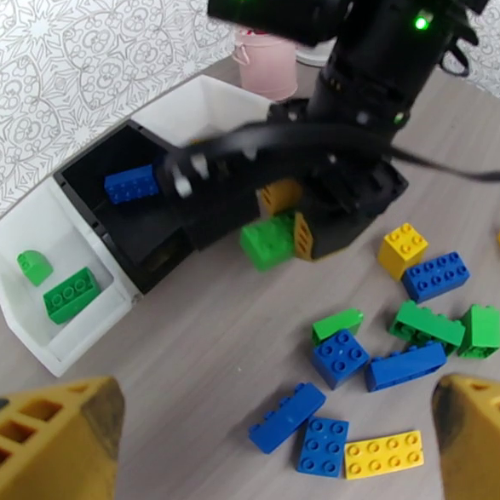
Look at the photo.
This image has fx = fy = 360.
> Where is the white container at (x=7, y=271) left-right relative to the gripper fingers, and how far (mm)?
Left: 295 millimeters.
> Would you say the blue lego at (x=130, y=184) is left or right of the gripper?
Left.
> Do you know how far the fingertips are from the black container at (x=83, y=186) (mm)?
Approx. 385 millimeters.
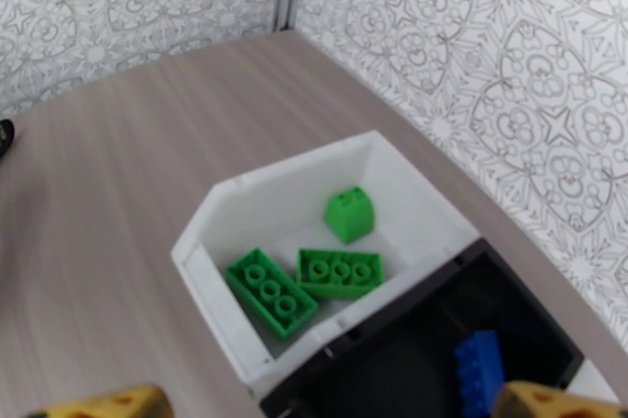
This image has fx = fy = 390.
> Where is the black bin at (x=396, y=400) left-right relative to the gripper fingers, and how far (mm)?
Right: 40 millimeters.
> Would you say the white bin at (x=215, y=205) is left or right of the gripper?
Left.
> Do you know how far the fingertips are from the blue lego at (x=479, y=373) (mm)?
Approx. 192 millimeters.
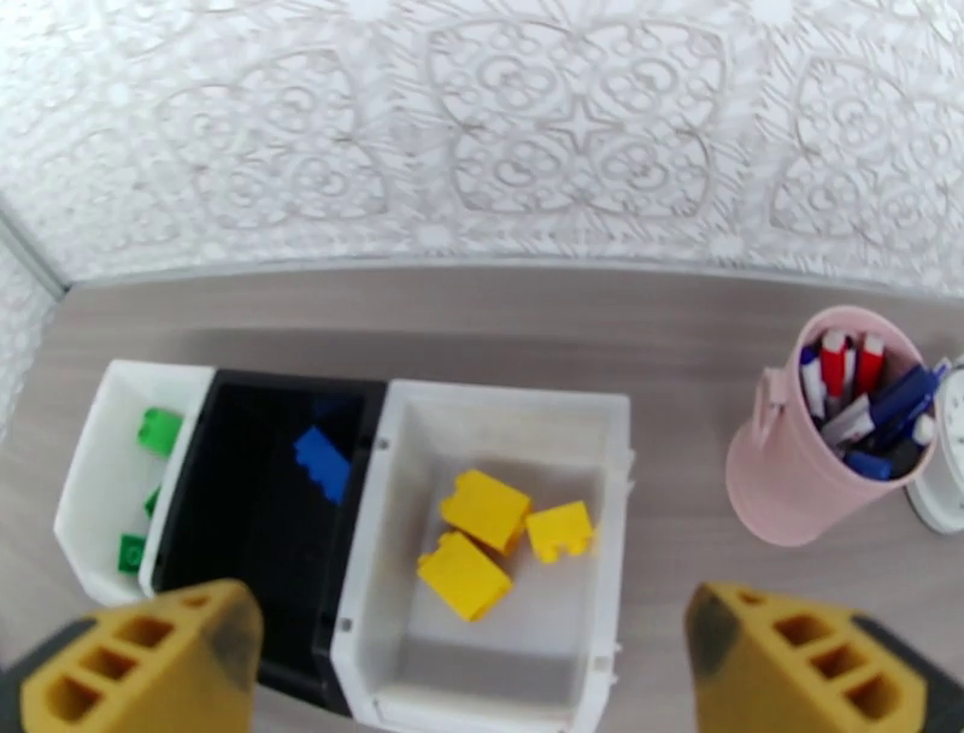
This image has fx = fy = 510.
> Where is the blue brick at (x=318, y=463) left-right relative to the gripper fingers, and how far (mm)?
Left: 97 millimeters.
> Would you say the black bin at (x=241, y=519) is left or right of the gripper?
Left.
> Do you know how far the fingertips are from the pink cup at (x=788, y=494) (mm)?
Approx. 195 millimeters.
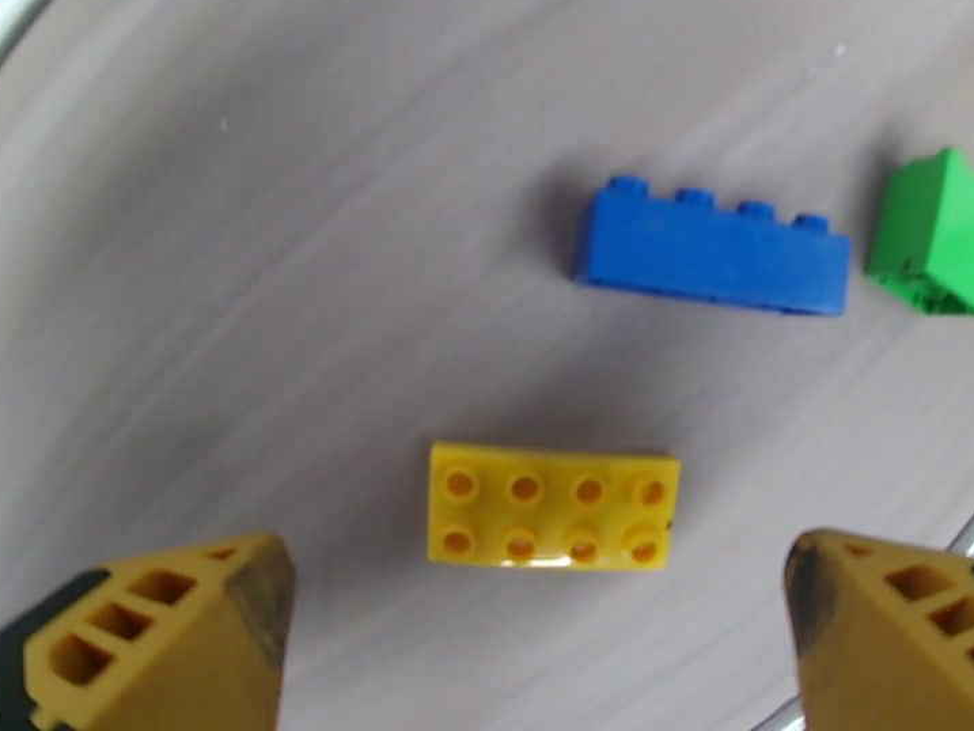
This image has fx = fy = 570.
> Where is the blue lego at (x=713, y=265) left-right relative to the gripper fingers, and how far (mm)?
Right: 38 millimeters.
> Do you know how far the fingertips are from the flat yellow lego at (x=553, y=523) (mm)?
Approx. 47 millimeters.
